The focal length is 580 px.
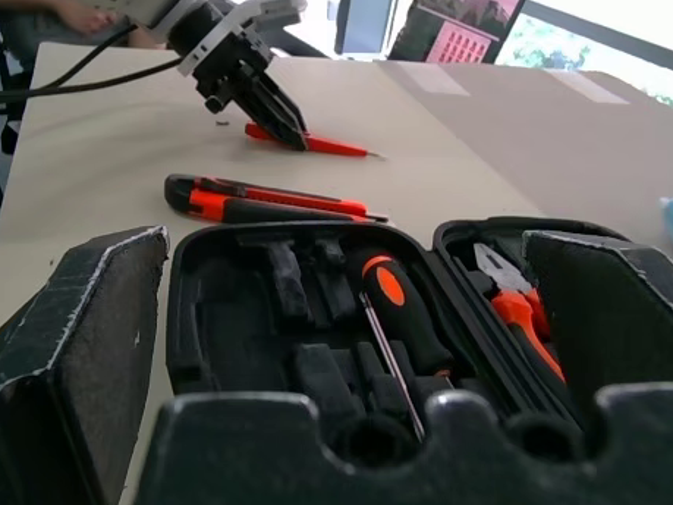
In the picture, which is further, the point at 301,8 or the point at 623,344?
the point at 301,8

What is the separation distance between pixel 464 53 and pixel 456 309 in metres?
0.870

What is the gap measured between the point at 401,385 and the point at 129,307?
0.190 metres

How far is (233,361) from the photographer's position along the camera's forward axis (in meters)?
0.267

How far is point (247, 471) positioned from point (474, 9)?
1.099 meters

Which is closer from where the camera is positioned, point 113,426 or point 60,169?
point 113,426

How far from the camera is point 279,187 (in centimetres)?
42.5

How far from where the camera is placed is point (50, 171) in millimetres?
395

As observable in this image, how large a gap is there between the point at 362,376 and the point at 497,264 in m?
0.131

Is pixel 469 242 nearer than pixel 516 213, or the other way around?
pixel 469 242

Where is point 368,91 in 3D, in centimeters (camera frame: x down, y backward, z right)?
(-17.8, -63.7, 3.6)

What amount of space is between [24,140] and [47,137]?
0.017 meters

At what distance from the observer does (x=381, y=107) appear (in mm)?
603

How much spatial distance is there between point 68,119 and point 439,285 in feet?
1.093

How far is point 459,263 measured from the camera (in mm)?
337

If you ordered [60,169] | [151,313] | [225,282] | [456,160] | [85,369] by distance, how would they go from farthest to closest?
[456,160], [60,169], [225,282], [151,313], [85,369]

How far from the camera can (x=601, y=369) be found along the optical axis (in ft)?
0.267

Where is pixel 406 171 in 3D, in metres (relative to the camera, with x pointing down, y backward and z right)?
(-0.069, -0.487, 0.059)

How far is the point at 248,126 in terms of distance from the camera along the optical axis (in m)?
0.479

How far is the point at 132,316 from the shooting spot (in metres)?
0.082

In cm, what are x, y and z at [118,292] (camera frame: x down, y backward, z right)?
(0.5, -7.5, -2.8)

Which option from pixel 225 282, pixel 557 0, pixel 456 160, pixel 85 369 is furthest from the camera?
pixel 557 0

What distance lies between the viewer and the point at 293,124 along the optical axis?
1.530ft
